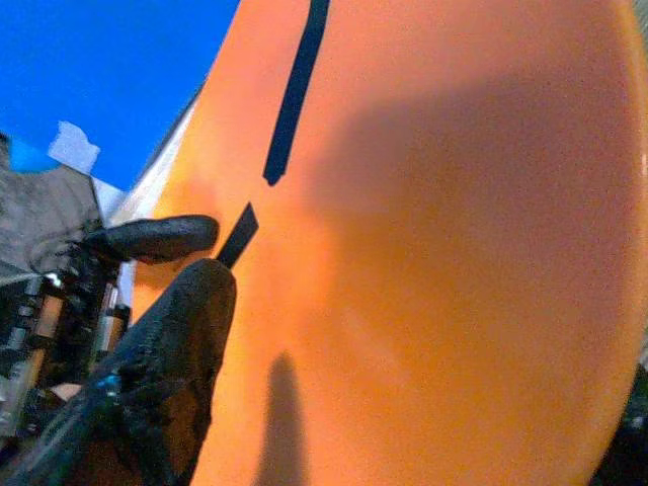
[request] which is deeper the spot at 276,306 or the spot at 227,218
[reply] the spot at 227,218
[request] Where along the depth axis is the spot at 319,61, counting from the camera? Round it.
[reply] ~14 centimetres
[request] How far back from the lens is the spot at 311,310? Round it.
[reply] ~11 centimetres
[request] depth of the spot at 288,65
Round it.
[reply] ~16 centimetres
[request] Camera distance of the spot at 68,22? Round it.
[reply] ~28 centimetres
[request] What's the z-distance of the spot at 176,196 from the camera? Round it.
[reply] ~24 centimetres
